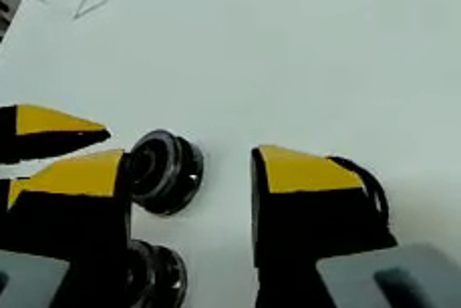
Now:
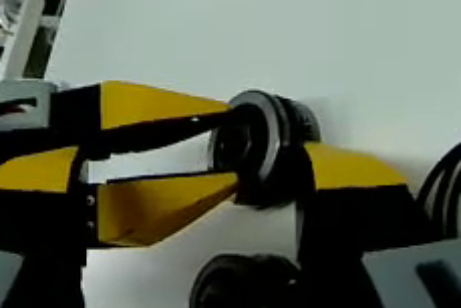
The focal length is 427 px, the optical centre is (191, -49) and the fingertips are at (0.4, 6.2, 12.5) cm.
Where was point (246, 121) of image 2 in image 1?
[153, 150]
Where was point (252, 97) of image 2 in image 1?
[160, 135]
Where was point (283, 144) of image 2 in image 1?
[175, 171]
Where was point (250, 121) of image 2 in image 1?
[156, 150]
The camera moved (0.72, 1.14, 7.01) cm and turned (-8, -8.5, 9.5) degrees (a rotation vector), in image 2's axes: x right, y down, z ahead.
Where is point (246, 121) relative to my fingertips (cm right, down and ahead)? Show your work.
In image 1: (153, 150)
Lens distortion: too large to triangulate
Estimated depth ≈ 13.4 cm
Right of the camera ≈ 1.8 cm
Down from the camera ≈ 5.7 cm
Offset = (right, down, depth) - fingertips = (1.8, 5.7, 13.4) - (0.4, 6.2, 12.5) = (1.4, -0.5, 0.9) cm
Would the fingertips close on that exact spot? maybe
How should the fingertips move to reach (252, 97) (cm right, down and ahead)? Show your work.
In image 1: (160, 135)
Lens distortion: too large to triangulate
Estimated depth ≈ 13.9 cm
Right of the camera ≈ 2.1 cm
Down from the camera ≈ 5.0 cm
Offset = (right, down, depth) - fingertips = (2.1, 5.0, 13.9) - (0.4, 6.2, 12.5) = (1.7, -1.2, 1.4) cm
Would the fingertips close on that exact spot? maybe
